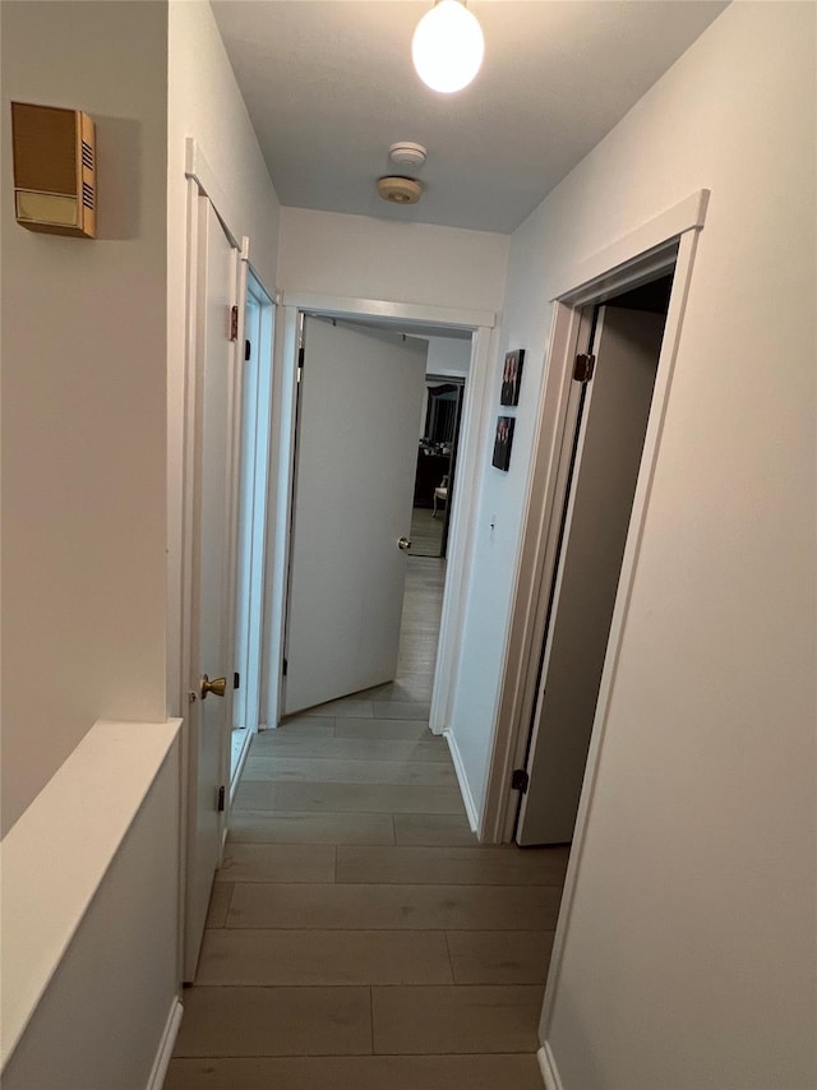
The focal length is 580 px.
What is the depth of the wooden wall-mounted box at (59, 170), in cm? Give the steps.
Edge pixels: (54, 107), (53, 234)
True span ~ 21.0 cm
Span in the image = sqrt((54 - 53)**2 + (234 - 107)**2) = 127 px
Distance = focal length * true span / span in the image = 580 * 21.0 / 127 = 95.9 cm
